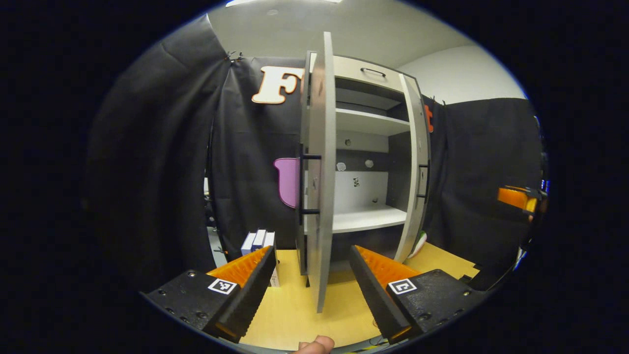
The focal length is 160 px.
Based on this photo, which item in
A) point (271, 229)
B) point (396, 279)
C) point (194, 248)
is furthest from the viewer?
point (271, 229)

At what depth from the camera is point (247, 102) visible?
0.669 m

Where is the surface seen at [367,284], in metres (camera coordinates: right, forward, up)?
(0.039, 0.084, -0.086)

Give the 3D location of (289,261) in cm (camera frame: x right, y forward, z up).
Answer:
(-12.3, 70.3, -48.2)

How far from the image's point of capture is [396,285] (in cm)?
6.2

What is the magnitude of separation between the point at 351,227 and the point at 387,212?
26.5 centimetres

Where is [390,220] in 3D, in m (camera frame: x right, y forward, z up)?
(0.308, 0.558, -0.184)

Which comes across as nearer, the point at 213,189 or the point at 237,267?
the point at 237,267

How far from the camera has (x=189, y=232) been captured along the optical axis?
1.610ft

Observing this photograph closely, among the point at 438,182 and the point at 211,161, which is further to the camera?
the point at 438,182

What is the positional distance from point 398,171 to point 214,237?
1052 millimetres

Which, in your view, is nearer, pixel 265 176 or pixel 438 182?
pixel 265 176

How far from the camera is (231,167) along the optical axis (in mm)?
686

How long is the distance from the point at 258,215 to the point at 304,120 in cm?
58.3

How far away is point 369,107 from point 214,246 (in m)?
1.223

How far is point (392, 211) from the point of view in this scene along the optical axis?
674 millimetres

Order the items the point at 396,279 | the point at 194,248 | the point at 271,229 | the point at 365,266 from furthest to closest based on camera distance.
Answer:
the point at 271,229
the point at 194,248
the point at 365,266
the point at 396,279

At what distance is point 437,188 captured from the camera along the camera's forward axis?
95.0 centimetres

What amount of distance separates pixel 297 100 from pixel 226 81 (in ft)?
1.445

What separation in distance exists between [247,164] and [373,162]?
63.5 cm

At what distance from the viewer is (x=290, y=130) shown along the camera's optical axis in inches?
28.78

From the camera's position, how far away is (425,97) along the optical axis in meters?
0.853

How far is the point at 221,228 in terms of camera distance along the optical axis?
66.9 cm
